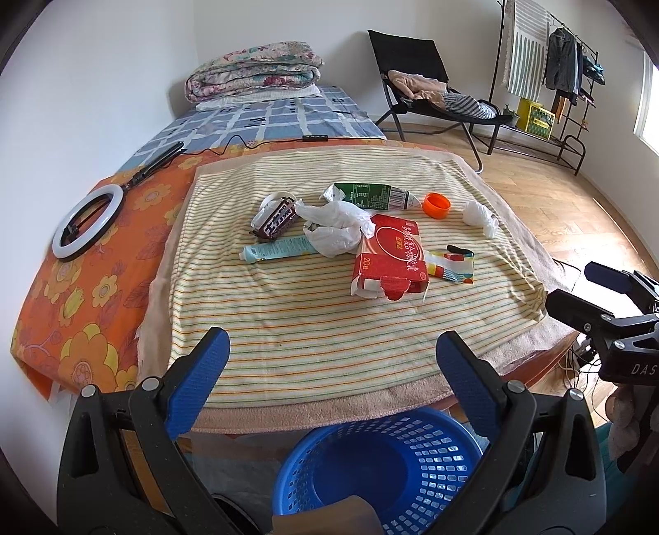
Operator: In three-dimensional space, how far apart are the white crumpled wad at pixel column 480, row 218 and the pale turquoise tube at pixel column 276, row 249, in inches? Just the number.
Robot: 12.9
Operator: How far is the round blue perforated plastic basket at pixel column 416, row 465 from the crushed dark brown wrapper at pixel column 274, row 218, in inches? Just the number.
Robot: 19.7
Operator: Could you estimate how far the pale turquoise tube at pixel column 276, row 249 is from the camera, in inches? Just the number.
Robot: 12.7
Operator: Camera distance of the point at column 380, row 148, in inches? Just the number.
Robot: 21.3
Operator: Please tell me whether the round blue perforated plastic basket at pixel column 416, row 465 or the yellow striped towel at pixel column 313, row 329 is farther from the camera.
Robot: round blue perforated plastic basket
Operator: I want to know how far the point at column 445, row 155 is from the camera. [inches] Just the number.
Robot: 23.0
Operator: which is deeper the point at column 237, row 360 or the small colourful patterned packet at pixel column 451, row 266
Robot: small colourful patterned packet at pixel column 451, row 266
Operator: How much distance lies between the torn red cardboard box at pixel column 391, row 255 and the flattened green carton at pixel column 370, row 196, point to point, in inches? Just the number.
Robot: 4.1
